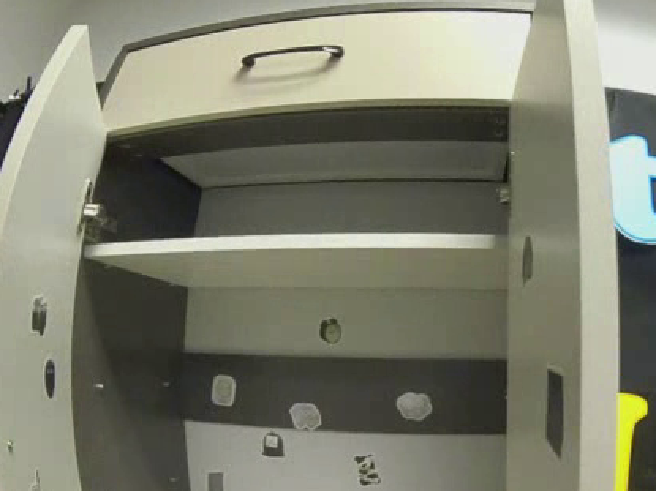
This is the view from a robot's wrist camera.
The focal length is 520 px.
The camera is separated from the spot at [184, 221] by 29.0 inches.
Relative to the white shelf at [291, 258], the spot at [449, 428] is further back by 4.9 inches.
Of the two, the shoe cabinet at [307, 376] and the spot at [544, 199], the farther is the shoe cabinet at [307, 376].
